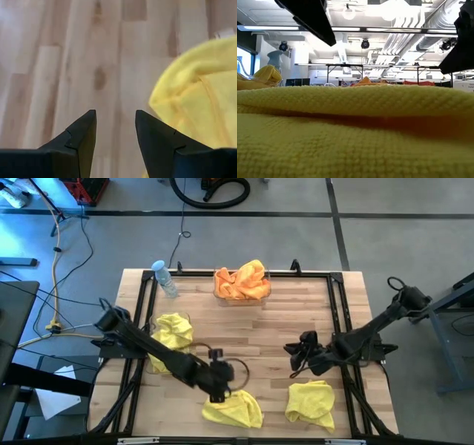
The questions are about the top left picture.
Q: How far do the fingertips need to slide left or right to match up with the yellow cloth @ 211,99? Round it.
A: 0.11m right.
Q: How far must I push the gripper forward so the fingertips line up with the yellow cloth @ 211,99? Round it.
A: Approx. 0.07m.
